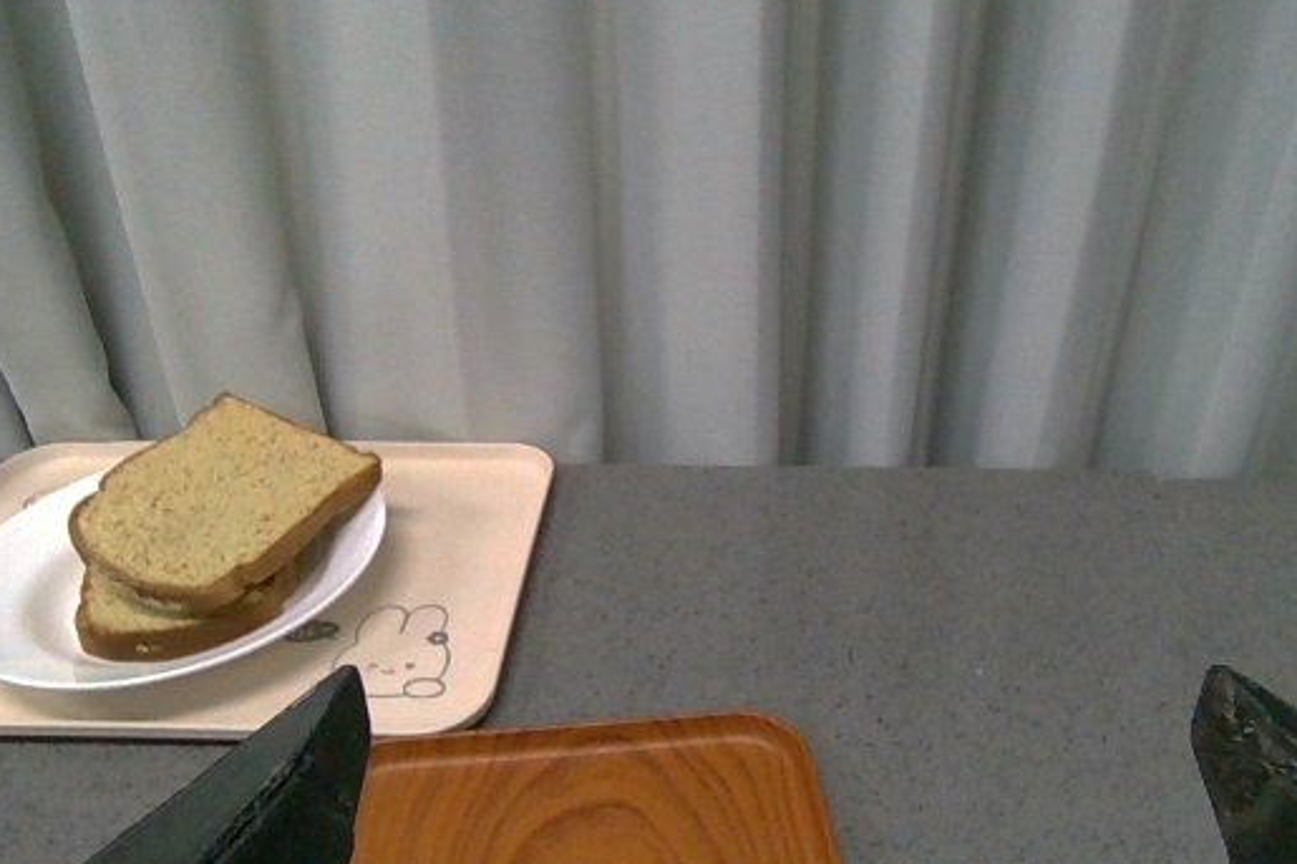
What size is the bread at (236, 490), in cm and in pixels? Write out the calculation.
Actual span ~ 12.9 cm
Edge pixels: (112, 579), (317, 433)
Span in the image = sqrt((317 - 112)**2 + (579 - 433)**2) = 252 px
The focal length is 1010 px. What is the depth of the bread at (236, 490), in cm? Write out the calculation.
Distance = focal length * actual span / span in the image = 1010 * 12.9 / 252 = 51.7 cm
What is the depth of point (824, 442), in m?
0.709
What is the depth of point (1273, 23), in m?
0.567
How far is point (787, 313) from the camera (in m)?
0.657
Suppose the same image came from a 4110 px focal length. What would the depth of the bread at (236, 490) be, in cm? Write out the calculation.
Distance = focal length * actual span / span in the image = 4110 * 12.9 / 252 = 210.4 cm
